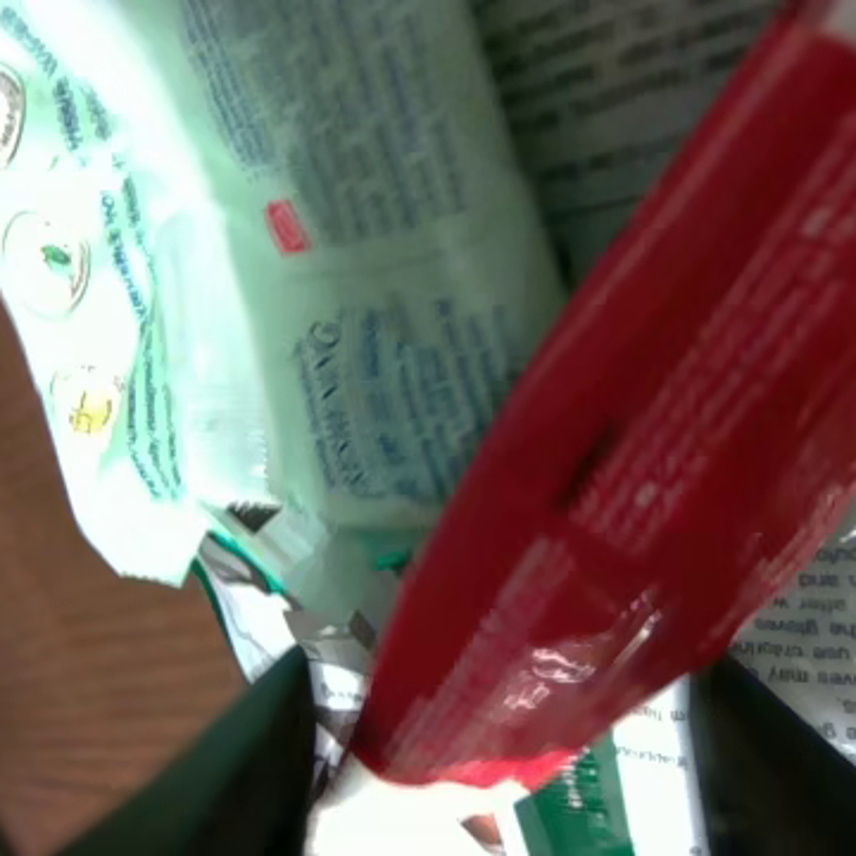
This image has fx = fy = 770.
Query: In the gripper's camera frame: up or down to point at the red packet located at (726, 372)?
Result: up
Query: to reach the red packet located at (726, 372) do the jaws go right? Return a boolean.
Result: True
